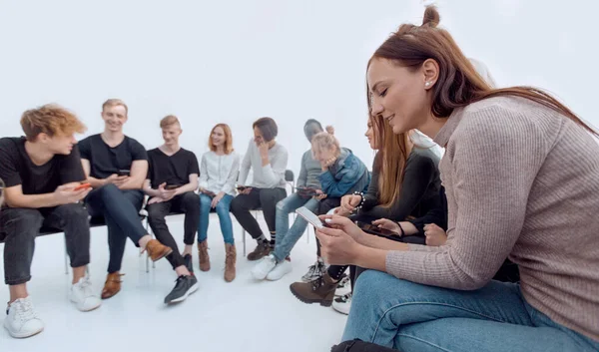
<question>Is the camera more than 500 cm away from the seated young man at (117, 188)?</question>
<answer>no</answer>
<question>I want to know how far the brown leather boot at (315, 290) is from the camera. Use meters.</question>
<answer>2.055 m</answer>
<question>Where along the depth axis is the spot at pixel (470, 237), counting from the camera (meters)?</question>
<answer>0.848 m</answer>
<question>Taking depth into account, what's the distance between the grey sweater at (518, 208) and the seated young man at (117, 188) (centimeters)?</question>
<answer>198.0 cm</answer>
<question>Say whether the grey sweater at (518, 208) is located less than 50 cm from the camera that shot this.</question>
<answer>no</answer>
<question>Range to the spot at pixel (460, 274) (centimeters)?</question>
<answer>88.0 cm</answer>
